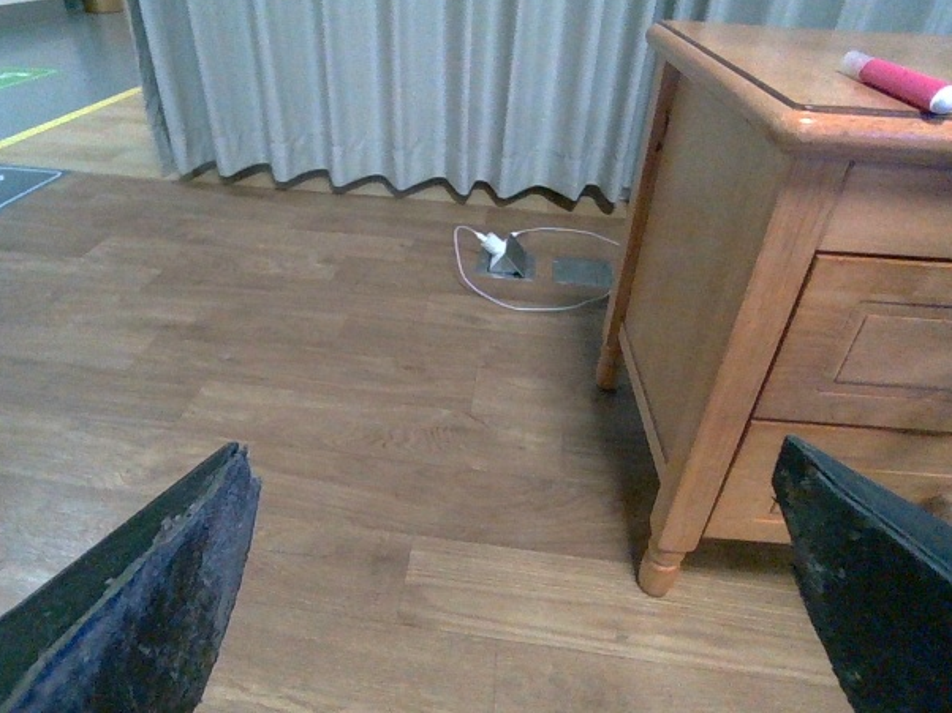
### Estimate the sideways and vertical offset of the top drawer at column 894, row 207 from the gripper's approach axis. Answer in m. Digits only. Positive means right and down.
+0.282, +0.060

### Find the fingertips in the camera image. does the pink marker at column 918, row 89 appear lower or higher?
Higher.

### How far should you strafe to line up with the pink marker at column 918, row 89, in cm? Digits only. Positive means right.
+27.7

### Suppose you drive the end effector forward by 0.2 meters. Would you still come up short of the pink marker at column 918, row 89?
Yes.

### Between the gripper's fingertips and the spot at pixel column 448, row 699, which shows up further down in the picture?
The spot at pixel column 448, row 699.

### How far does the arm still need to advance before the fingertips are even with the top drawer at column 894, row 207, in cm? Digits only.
31.5

